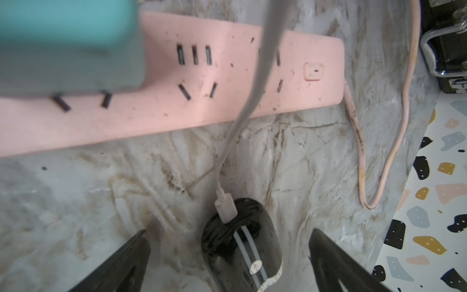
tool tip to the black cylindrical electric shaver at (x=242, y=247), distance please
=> about 1.6 centimetres
